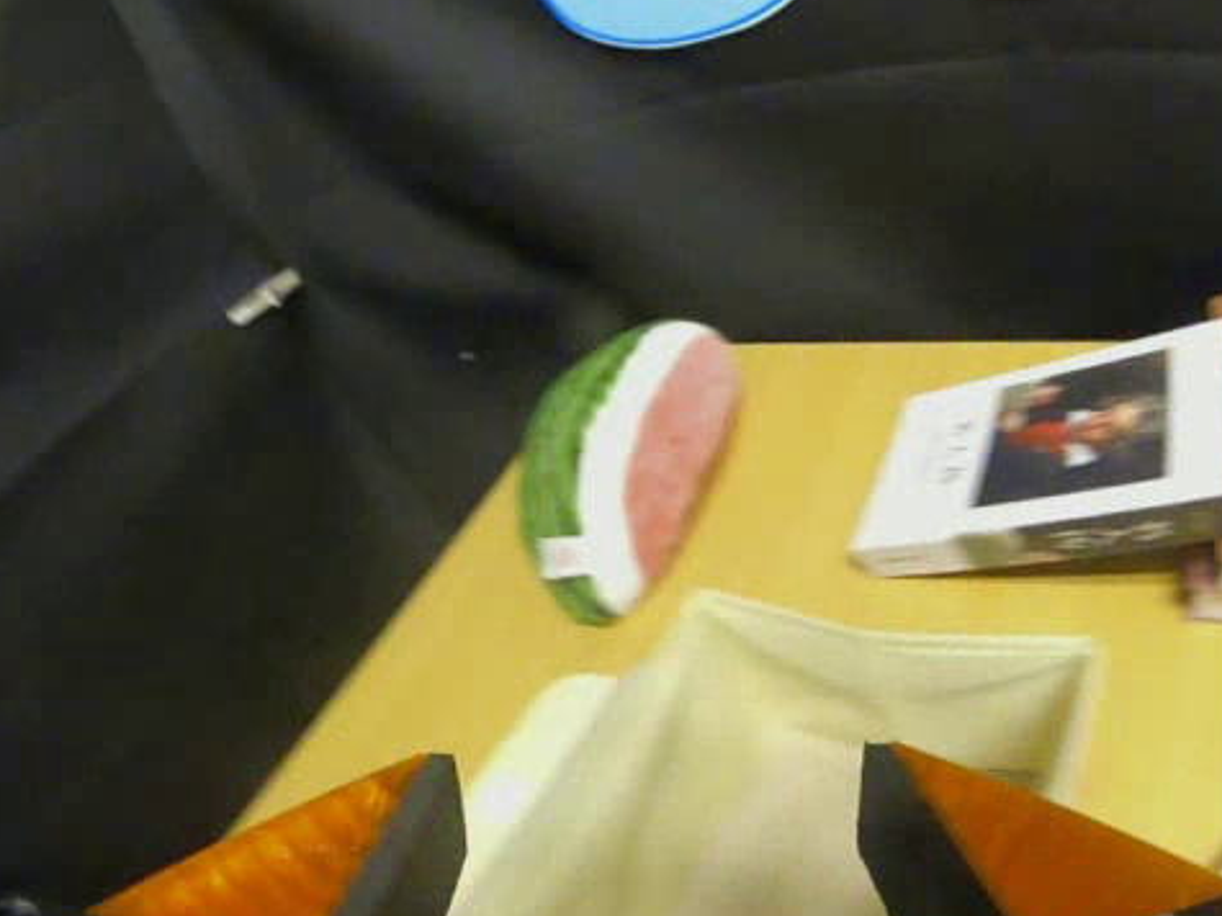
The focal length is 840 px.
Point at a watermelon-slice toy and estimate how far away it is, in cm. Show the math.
Location: (629, 467)
Edges: (534, 425), (698, 500)
Apparent size = √((698 − 534)² + (500 − 425)²) = 180 px
True size ≈ 13.8 cm
Depth = focal length × true size ÷ apparent size = 840 × 13.8 ÷ 180 = 64.4 cm
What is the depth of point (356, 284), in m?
0.99
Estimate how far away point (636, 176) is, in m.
0.81
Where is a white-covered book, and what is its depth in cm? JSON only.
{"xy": [1063, 451], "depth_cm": 48.9}
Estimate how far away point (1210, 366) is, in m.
0.45
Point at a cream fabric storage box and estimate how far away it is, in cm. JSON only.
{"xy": [909, 654], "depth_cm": 33.0}
